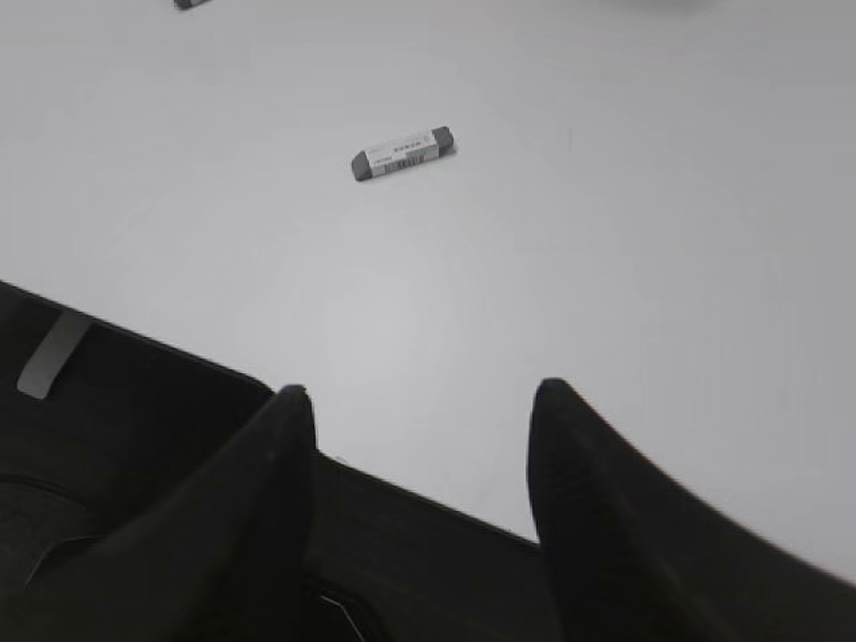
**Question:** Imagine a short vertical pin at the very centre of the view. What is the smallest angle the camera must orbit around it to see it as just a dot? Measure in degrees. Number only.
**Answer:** 24

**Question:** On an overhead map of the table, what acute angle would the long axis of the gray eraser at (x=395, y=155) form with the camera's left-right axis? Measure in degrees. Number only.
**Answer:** 20

